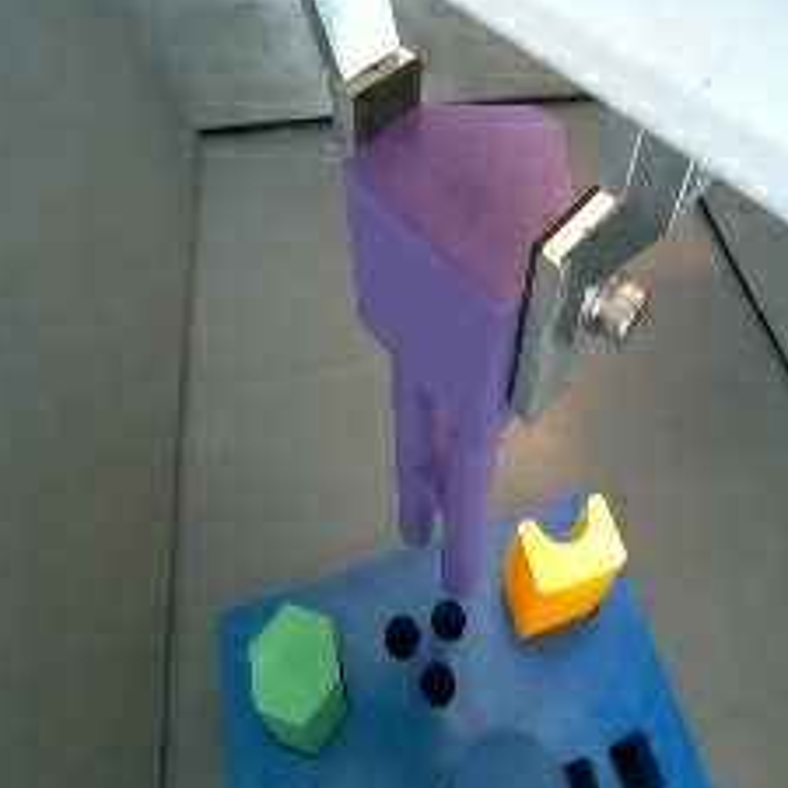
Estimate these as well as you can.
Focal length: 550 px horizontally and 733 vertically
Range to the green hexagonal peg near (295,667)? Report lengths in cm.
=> ~24.0 cm.
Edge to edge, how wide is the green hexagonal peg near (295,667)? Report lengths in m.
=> ~0.036 m.
